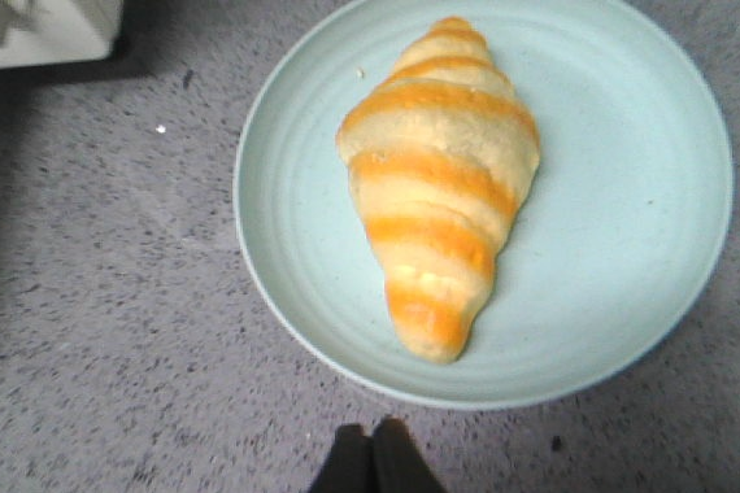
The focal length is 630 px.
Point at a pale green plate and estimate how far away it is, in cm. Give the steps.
Position in the image: (612, 252)
Edges: (235, 204), (731, 204)
Size in pixels = 731 - 235 = 496 px
Actual size ≈ 19.5 cm
Distance = focal length * actual size / size in pixels = 630 * 19.5 / 496 = 24.8 cm
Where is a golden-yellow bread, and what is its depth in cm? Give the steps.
Position in the image: (439, 148)
Edges: (361, 217), (538, 160)
Size in pixels = sqrt((538 - 361)^2 + (217 - 160)^2) = 186 px
Actual size ≈ 7.5 cm
Distance = focal length * actual size / size in pixels = 630 * 7.5 / 186 = 25.4 cm
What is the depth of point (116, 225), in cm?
30.3
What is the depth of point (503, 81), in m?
0.263
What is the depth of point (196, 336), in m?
0.281
